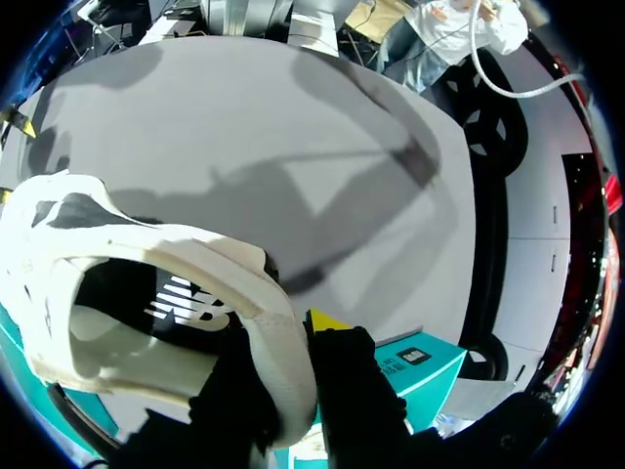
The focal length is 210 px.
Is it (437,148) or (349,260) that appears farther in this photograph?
(437,148)

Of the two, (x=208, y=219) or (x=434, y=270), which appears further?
(x=434, y=270)

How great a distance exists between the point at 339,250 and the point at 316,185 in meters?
0.110

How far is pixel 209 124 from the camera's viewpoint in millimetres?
259

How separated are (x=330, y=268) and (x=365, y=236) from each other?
83 millimetres

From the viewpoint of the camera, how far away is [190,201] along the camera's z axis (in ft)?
0.834

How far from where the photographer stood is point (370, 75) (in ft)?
1.189

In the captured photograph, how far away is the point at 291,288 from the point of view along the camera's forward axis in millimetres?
302

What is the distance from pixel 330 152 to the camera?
1.065ft

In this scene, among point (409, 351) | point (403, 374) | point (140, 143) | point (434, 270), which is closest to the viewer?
point (140, 143)

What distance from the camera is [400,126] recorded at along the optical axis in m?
0.384

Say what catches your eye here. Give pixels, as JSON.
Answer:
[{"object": "padded heel collar", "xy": [284, 362]}]

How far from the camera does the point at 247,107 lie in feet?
0.913

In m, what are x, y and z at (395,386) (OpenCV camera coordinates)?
(0.133, 0.224, 0.221)

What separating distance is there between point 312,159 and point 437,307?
0.458 m

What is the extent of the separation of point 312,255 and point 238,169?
0.554ft

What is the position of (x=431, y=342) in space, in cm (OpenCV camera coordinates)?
(26.8, 23.2, 33.8)

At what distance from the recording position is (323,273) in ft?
1.048
